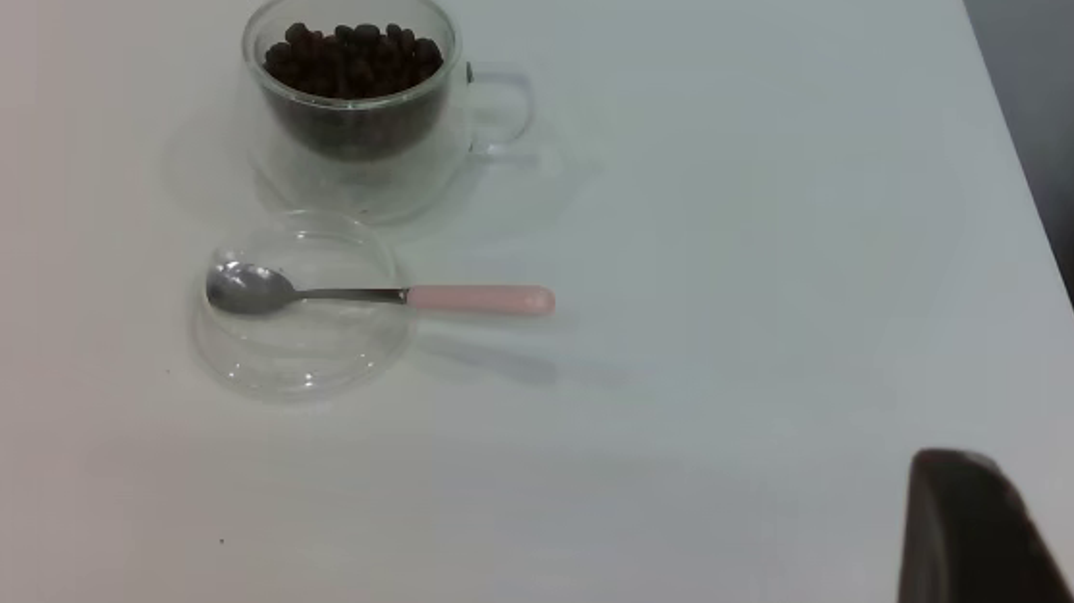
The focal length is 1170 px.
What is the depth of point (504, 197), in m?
0.523
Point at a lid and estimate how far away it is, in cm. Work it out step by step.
Position in the image: (297, 353)
Edges: (201, 348), (396, 264)
Span in pixels = sqrt((396 - 201)^2 + (348 - 264)^2) = 212 px
Actual span ≈ 8.2 cm
Depth = focal length * actual span / span in pixels = 1170 * 8.2 / 212 = 45.3 cm
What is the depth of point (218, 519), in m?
0.406
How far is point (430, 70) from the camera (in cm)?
50.7
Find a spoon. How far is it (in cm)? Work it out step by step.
Position in the image: (241, 288)
Edges: (207, 288), (548, 288)
Span in pixels = 548 - 207 = 341 px
Actual span ≈ 13.6 cm
Depth = focal length * actual span / span in pixels = 1170 * 13.6 / 341 = 46.7 cm
